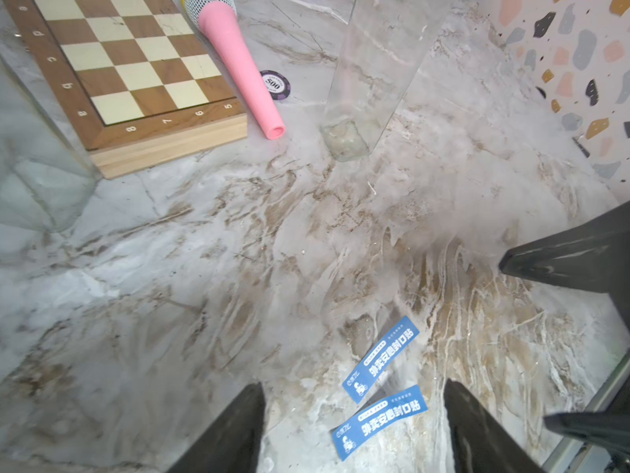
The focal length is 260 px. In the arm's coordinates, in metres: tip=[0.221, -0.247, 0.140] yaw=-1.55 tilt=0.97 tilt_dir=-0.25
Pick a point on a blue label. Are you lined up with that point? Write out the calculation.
Blue label: pixel (400, 406)
Going straight down, the gripper lands at: (293, 389)
Offset right in the picture ~ 0.085 m
Offset up in the picture ~ -0.013 m
Picture right, in the arm's axes = (cos(yaw), sin(yaw)) = (cos(-1.55), sin(-1.55)) = (0.021, -1.000)
Picture up, in the arm's axes = (-sin(yaw), cos(yaw)) = (1.000, 0.021)
Move = offset right * picture right + offset up * picture up = 0.085 * (0.021, -1.000) + (-0.013) * (1.000, 0.021) = (-0.011, -0.085) m
Goal = tip + move = (0.221, -0.247) + (-0.011, -0.085) = (0.210, -0.332) m
Length of the move = sqrt((-0.011)**2 + (-0.085)**2) = 0.086 m
Lined up (within 0.02 m)? 0.086 >= 0.02, so no
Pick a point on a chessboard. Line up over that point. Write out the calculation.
Chessboard: pixel (151, 104)
Going straight down, the gripper lands at: (293, 389)
Offset right in the picture ~ -0.138 m
Offset up in the picture ~ 0.194 m
Picture right, in the arm's axes = (cos(yaw), sin(yaw)) = (cos(-1.55), sin(-1.55)) = (0.021, -1.000)
Picture up, in the arm's axes = (-sin(yaw), cos(yaw)) = (1.000, 0.021)
Move = offset right * picture right + offset up * picture up = -0.138 * (0.021, -1.000) + 0.194 * (1.000, 0.021) = (0.191, 0.142) m
Goal = tip + move = (0.221, -0.247) + (0.191, 0.142) = (0.412, -0.105) m
Length of the move = sqrt(0.191**2 + 0.142**2) = 0.238 m
Lined up to begin with (within 0.02 m)? 0.238 >= 0.02, so no
